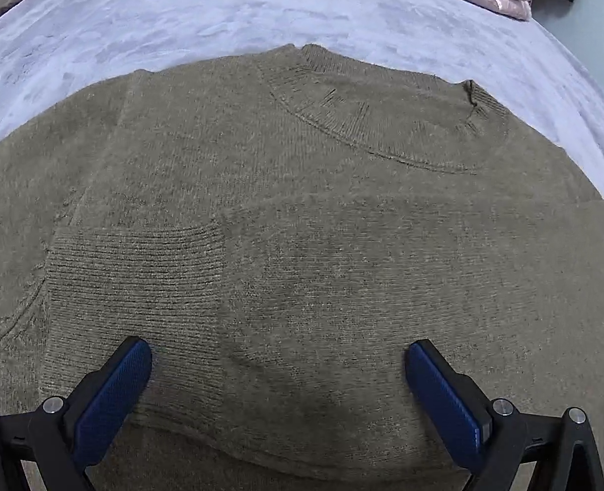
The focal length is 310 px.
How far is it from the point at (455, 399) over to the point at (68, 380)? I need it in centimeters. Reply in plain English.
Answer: Measured in 3D, the distance from the point at (455, 399) to the point at (68, 380) is 13 cm.
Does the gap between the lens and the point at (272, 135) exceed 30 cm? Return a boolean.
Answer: false
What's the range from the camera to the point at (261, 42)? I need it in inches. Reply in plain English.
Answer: Looking through the camera, the point at (261, 42) is about 7 in away.
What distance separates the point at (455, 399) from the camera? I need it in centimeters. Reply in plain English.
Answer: The camera sees the point at (455, 399) at a depth of 7 cm.
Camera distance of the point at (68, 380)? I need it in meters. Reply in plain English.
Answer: The range from the camera to the point at (68, 380) is 0.08 m.
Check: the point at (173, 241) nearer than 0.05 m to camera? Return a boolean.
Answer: false
